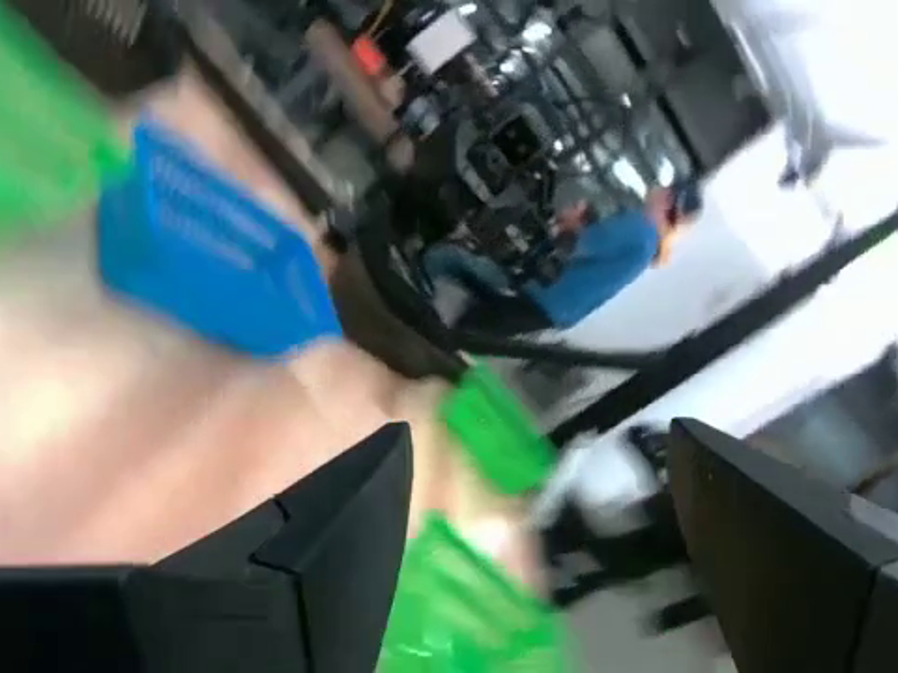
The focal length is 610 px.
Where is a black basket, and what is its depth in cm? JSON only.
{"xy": [113, 36], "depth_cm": 42.4}
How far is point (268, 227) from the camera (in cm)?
42.3
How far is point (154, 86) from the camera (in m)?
0.459
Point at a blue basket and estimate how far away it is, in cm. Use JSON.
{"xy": [204, 258], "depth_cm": 34.0}
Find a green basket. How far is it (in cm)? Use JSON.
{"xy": [511, 451], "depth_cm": 70.6}
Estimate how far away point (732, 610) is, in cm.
8.3
